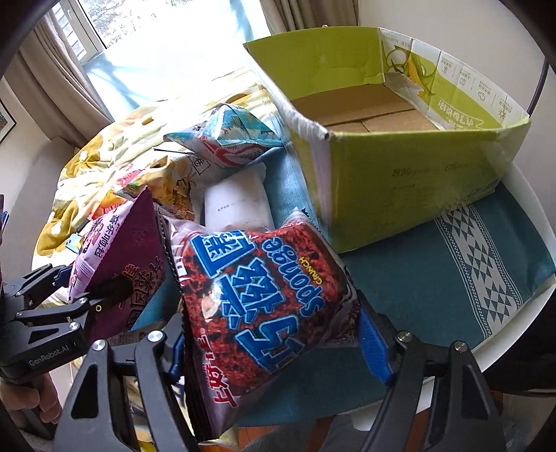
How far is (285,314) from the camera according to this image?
0.080 m

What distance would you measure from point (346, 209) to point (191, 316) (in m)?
0.102

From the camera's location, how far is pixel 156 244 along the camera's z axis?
15.1cm

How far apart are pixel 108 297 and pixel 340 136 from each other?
172mm

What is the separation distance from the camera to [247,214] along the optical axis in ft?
0.632

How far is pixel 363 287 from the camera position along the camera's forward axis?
0.533ft

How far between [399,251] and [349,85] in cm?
29.5

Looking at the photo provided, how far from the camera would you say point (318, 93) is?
0.285m

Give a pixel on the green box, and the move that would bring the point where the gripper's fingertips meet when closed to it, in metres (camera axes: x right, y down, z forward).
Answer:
[399,173], offset (0.065, -0.071, -0.030)

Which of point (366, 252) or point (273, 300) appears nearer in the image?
point (273, 300)

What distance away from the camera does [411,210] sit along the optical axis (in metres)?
0.140

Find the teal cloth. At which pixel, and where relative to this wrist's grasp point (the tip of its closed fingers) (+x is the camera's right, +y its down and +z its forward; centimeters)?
(417, 288), offset (11.4, 0.6, 1.8)

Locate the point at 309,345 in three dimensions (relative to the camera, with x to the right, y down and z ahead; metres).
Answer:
(0.013, 0.047, 0.084)

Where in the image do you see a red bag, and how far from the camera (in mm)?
[264,295], 82 mm

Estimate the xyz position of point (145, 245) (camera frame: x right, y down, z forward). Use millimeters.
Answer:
(-102, 7, 140)

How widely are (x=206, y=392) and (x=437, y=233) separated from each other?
0.692ft

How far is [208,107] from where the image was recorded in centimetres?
65.8

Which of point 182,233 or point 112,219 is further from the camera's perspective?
point 112,219

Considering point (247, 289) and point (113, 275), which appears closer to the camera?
point (247, 289)

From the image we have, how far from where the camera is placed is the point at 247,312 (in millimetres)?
78
